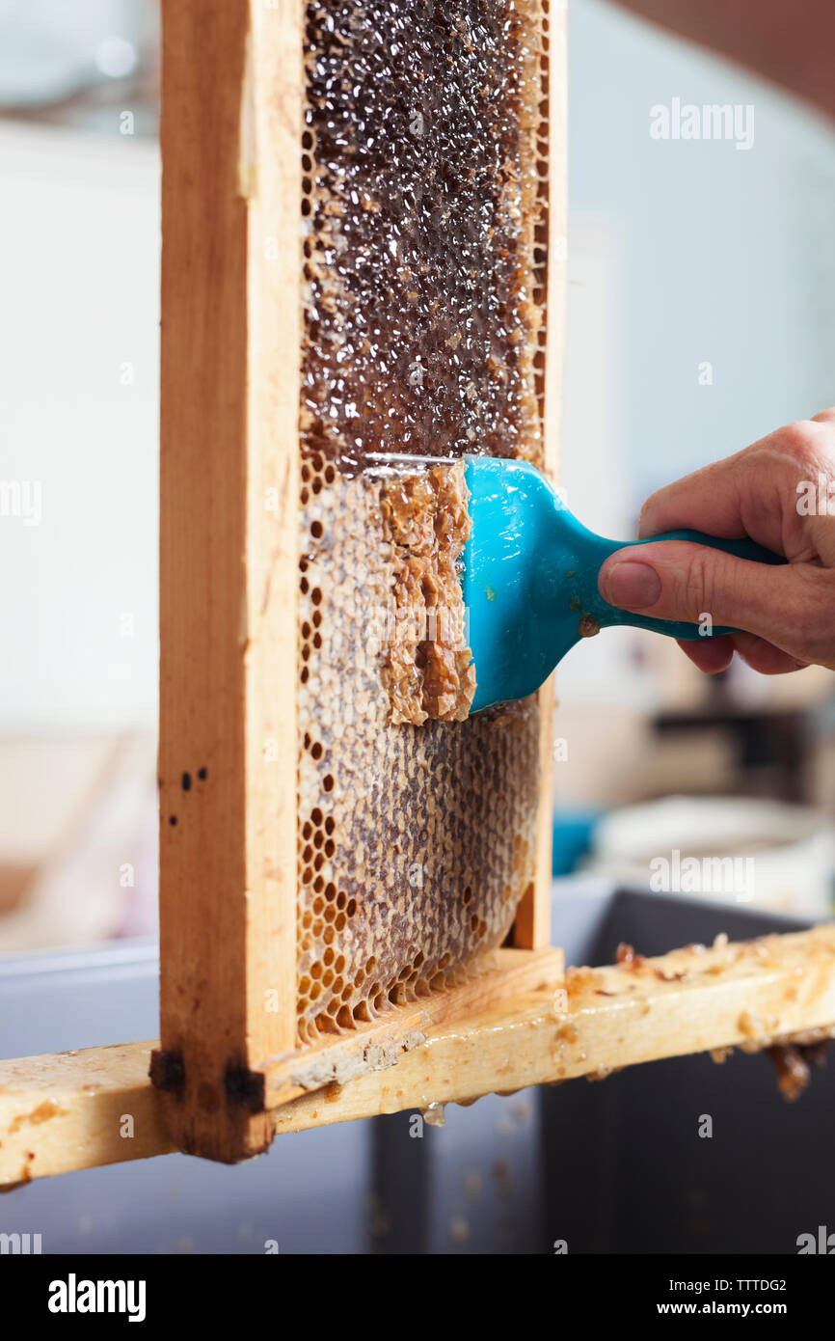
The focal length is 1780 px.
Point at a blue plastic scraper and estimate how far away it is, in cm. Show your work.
Position in the image: (540, 574)
Edge pixels: (375, 457), (721, 635)
Size in pixels = √((721 - 375)² + (635 - 457)²) = 389 px
Physical size ≈ 13.0 cm
Depth = focal length · physical size / size in pixels = 1780 · 13.0 / 389 = 59.5 cm
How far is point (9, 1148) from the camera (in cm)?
51.6
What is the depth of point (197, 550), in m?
0.524
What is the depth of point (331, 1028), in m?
0.559
